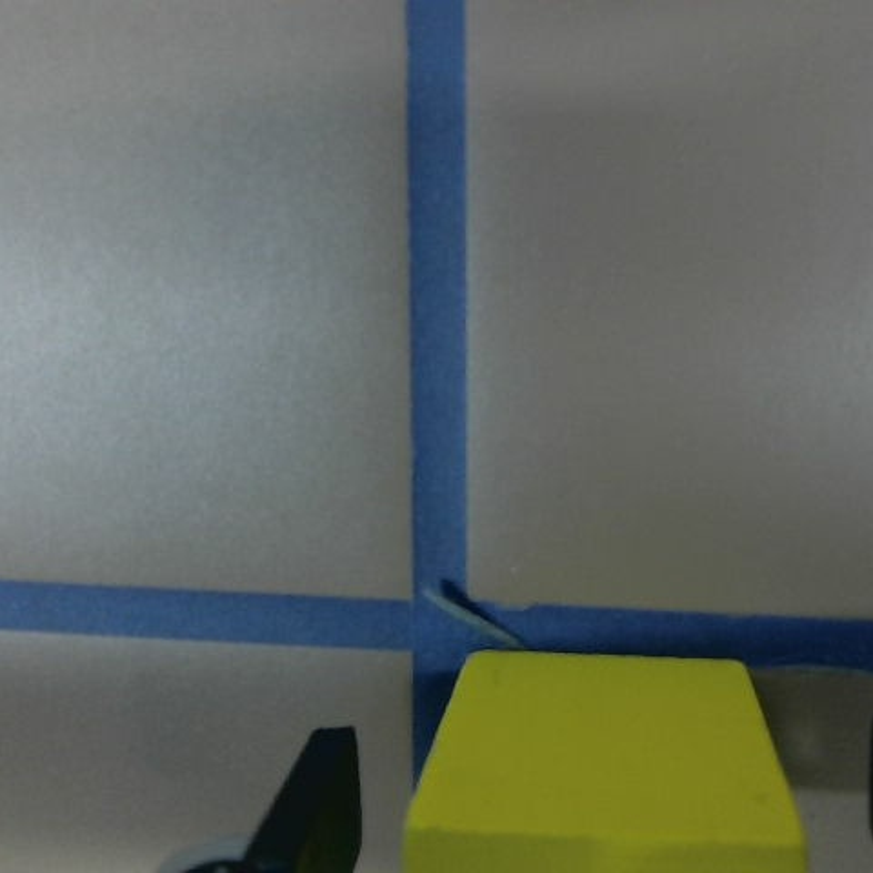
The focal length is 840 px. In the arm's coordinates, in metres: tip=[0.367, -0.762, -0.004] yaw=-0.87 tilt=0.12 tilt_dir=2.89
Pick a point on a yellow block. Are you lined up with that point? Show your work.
Yellow block: pixel (606, 761)
Where the gripper would land: (608, 730)
Offset right in the picture ≈ 0.000 m
Offset up in the picture ≈ 0.013 m (measured parallel to the ground, though from here the point appears below the landing spot)
Picture right, in the arm's axes = (cos(yaw), sin(yaw)) = (cos(-0.87), sin(-0.87)) = (0.645, -0.764)
Picture up, in the arm's axes = (-sin(yaw), cos(yaw)) = (0.764, 0.645)
Move = offset right × picture right + offset up × picture up = 0.000 × (0.645, -0.764) + 0.013 × (0.764, 0.645) = (0.010, 0.008) m
Target = tip + move = (0.367, -0.762) + (0.010, 0.008) = (0.377, -0.754) m
Distance to move = √(0.010² + 0.008²) = 0.013 m
Lined up (within 0.02 m)? 0.013 < 0.02, so yes
